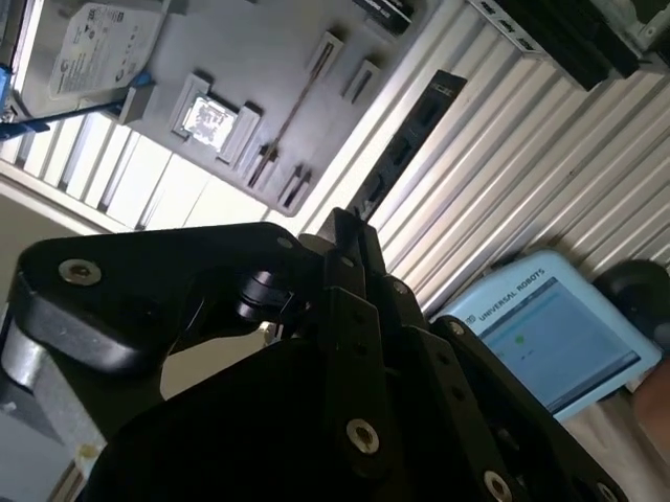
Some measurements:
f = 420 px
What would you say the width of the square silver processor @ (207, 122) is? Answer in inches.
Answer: about 1.5 inches
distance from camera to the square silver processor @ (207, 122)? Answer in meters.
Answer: about 0.347 meters
